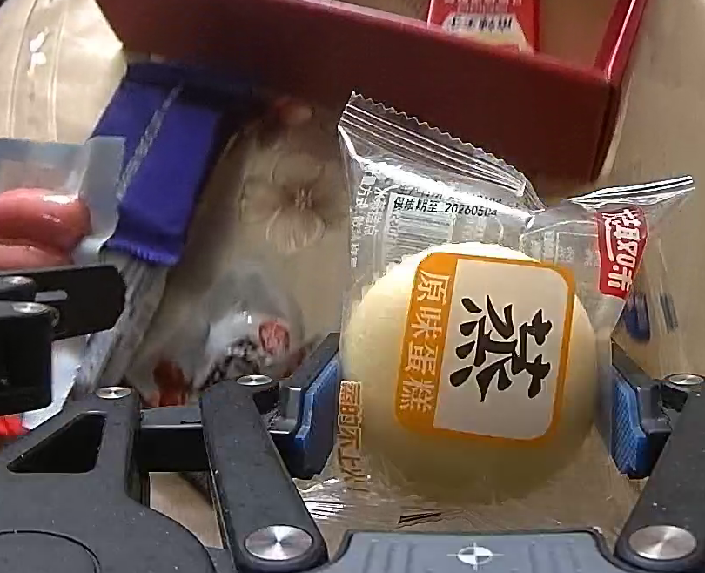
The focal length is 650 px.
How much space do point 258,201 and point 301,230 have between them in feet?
0.09

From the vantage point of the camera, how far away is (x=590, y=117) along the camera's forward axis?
0.21m

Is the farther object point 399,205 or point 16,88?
point 16,88

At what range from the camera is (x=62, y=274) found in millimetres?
147

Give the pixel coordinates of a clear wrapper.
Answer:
(472, 369)

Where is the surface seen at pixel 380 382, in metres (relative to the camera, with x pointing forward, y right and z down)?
(0.113, 0.005, 0.017)

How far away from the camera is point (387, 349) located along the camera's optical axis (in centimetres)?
11.4

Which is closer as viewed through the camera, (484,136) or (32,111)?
(484,136)

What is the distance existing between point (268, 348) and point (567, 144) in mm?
137

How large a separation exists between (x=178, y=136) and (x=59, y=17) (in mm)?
180

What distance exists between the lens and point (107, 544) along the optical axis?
6.0 cm

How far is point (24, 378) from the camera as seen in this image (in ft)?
0.40

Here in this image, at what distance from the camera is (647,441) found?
0.09 m

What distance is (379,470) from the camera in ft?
0.38

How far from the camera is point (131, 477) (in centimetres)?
7.6

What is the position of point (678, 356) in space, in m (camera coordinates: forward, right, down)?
(0.222, 0.121, 0.029)

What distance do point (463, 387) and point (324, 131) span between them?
0.21m

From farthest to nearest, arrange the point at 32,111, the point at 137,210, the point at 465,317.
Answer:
the point at 32,111, the point at 137,210, the point at 465,317
